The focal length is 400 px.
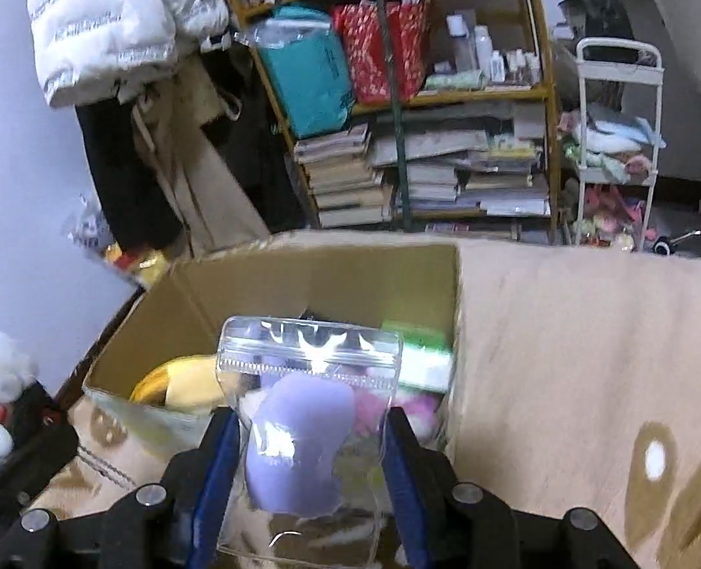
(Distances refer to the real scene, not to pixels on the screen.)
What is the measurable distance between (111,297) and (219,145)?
0.607 meters

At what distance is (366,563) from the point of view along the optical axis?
0.215 meters

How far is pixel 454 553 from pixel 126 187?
1044mm

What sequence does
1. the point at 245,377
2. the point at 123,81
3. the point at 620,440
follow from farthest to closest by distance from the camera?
the point at 123,81, the point at 620,440, the point at 245,377

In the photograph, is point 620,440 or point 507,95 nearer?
point 620,440

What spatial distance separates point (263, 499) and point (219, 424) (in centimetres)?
2.7

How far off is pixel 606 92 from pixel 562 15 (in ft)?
0.724

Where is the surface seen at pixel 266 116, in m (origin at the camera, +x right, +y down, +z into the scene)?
(-0.227, -0.480, 1.056)

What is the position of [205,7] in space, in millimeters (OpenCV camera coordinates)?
(-300, -630, 699)

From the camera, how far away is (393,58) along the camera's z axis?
77.4cm

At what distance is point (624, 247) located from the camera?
2.765 ft

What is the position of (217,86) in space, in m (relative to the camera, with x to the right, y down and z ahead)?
(-0.347, -0.548, 0.962)

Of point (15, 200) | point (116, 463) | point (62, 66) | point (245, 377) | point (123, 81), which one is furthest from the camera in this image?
point (15, 200)

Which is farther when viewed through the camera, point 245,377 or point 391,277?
point 391,277

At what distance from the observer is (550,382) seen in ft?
0.923

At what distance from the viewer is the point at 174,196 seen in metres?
1.004

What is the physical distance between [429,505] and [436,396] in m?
0.170

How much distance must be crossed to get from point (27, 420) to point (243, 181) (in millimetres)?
1064

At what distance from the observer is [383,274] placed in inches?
11.21

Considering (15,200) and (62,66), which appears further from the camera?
(15,200)

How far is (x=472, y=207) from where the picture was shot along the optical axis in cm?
102.8

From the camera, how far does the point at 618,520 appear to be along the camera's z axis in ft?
0.612

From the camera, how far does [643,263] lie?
353 millimetres
